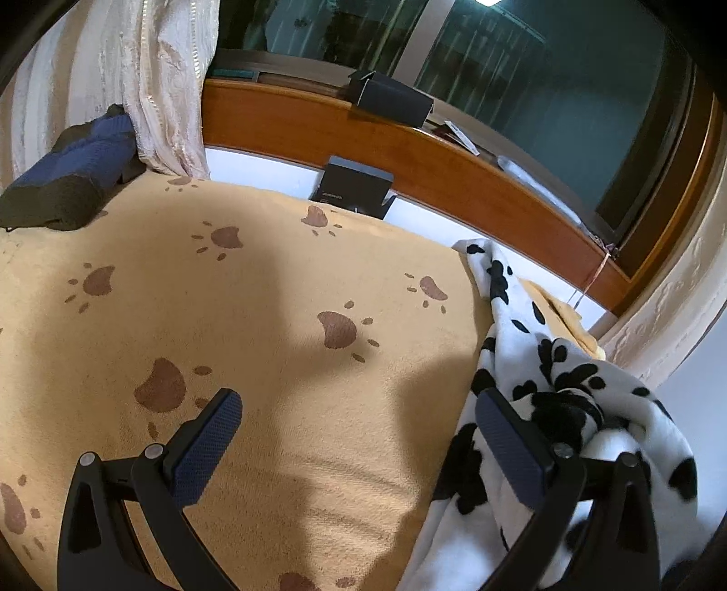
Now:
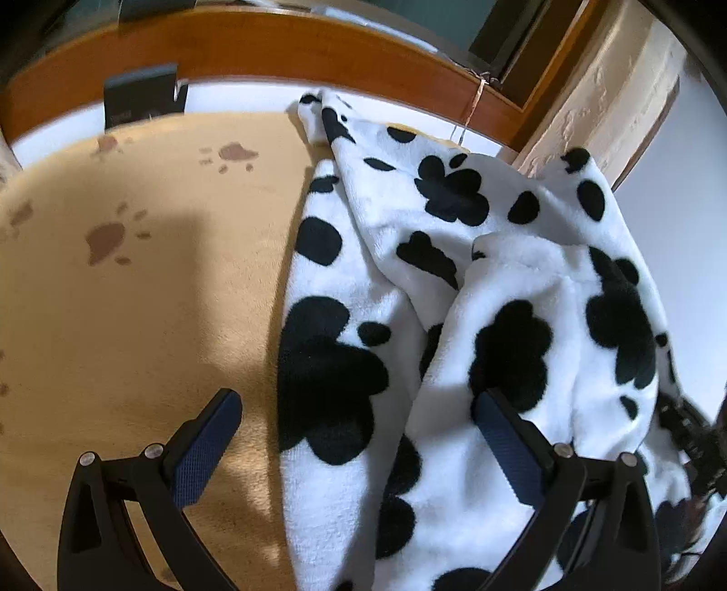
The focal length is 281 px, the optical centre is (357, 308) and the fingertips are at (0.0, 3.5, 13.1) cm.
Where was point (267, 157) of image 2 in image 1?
[453, 303]
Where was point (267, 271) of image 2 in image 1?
[454, 406]
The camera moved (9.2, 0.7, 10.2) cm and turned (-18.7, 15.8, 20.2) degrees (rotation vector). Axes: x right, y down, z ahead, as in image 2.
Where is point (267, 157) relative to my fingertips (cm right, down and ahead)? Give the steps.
Match in image 1: (453, 303)
Lens distortion: too large to triangulate
Depth by eye ≈ 24.8 cm
Right of the camera ≈ -9.2 cm
Down from the camera ≈ -15.5 cm
From the fingertips = (right, down, depth) - fingertips = (-9.2, -15.5, 24.8) - (0.0, 3.5, 13.1) = (-9.2, -19.0, 11.7) cm
Would closing now pinch that exact spot? no
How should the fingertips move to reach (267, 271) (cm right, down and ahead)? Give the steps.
Match in image 1: (454, 406)
Lens distortion: too large to triangulate
Depth by eye ≈ 17.3 cm
Right of the camera ≈ -5.8 cm
Down from the camera ≈ -2.4 cm
From the fingertips = (right, down, depth) - fingertips = (-5.8, -2.4, 17.3) - (0.0, 3.5, 13.1) = (-5.8, -5.9, 4.2) cm
Would closing now pinch that exact spot? no
